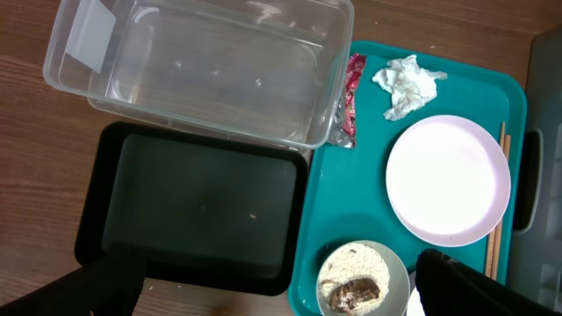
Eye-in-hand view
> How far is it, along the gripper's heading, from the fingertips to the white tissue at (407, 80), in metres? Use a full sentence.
Ignoring sideways offset, the white tissue at (407, 80) is ahead of the fingertips along the gripper's pointing direction by 0.34 metres.
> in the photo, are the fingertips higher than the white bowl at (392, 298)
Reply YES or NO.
YES.
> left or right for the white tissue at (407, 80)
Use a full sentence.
The white tissue at (407, 80) is positioned to the gripper's right.
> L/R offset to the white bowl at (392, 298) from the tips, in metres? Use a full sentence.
The lateral shift required before the jaws line up with the white bowl at (392, 298) is 0.15 metres to the right.
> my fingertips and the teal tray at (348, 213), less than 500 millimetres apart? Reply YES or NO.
YES
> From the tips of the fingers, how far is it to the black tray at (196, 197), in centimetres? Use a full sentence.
The black tray at (196, 197) lies roughly 32 centimetres from the fingertips.
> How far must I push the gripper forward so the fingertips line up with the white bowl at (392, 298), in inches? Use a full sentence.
The gripper's remaining advance to be level with the white bowl at (392, 298) is 7 inches.
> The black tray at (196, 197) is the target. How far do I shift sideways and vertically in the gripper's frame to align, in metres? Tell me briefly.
Go 0.12 metres to the left and 0.15 metres down.
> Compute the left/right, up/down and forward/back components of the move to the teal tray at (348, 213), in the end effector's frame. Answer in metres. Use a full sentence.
Go 0.10 metres to the right, 0.18 metres down and 0.26 metres forward.
